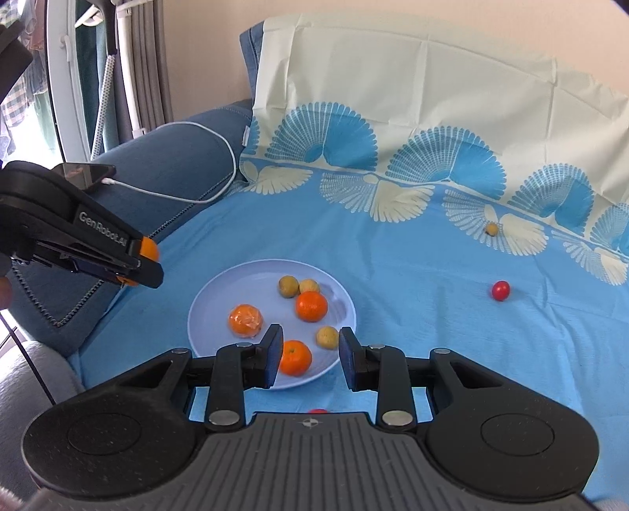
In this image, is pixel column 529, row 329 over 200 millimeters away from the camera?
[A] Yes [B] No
[A] Yes
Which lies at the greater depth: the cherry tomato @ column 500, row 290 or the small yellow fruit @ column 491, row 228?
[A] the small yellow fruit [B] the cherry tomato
[A] the small yellow fruit
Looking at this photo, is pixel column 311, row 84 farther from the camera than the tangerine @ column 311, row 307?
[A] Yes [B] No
[A] Yes
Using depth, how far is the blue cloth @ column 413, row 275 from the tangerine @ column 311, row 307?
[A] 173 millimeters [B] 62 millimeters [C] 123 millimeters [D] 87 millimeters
[A] 173 millimeters
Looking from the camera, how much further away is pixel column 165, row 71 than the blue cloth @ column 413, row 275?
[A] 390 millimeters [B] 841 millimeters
[A] 390 millimeters
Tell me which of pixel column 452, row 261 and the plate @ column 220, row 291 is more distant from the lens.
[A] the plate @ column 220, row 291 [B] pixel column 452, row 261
[B] pixel column 452, row 261
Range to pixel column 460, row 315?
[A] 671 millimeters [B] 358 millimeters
[B] 358 millimeters
